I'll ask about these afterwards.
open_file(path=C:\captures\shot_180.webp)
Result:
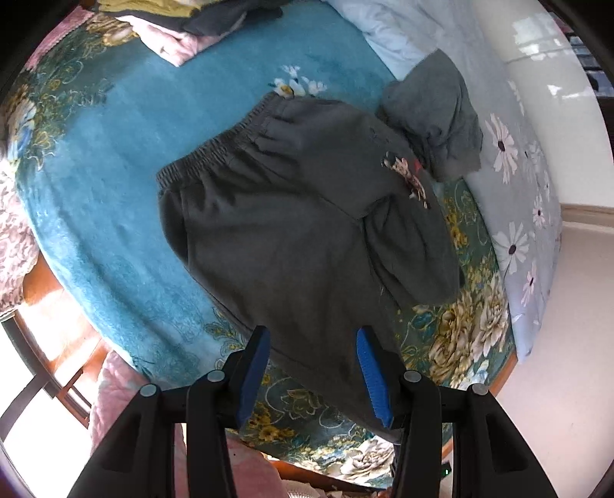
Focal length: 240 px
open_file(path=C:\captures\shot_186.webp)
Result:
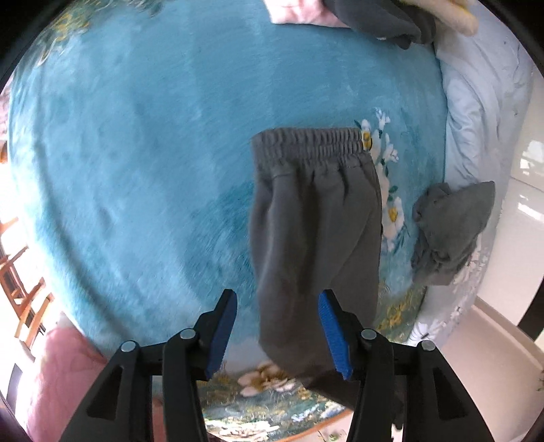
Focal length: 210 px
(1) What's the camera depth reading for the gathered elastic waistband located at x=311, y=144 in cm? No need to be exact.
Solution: Depth: 21cm.
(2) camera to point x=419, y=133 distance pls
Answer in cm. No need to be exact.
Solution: Somewhere near 29cm.
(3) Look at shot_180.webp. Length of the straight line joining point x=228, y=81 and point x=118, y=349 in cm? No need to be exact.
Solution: About 48cm.
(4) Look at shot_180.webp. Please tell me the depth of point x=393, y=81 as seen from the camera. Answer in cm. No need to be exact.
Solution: 35cm, roughly.
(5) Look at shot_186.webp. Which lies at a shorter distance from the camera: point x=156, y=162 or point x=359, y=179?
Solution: The closer one is point x=156, y=162.
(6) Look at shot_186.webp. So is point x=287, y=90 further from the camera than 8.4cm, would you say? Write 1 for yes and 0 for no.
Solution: 1
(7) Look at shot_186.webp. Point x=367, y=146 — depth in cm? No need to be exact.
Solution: Depth: 27cm.
